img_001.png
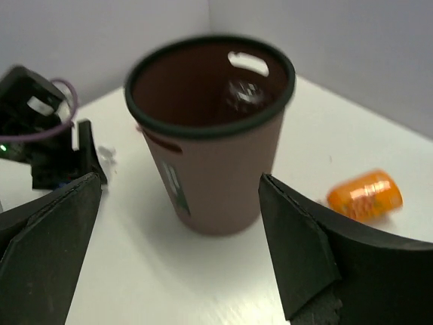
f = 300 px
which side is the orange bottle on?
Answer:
right
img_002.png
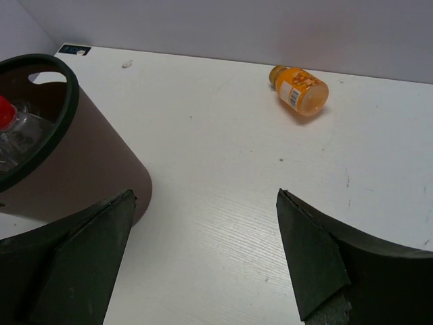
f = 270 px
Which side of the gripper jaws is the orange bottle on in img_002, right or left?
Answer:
right
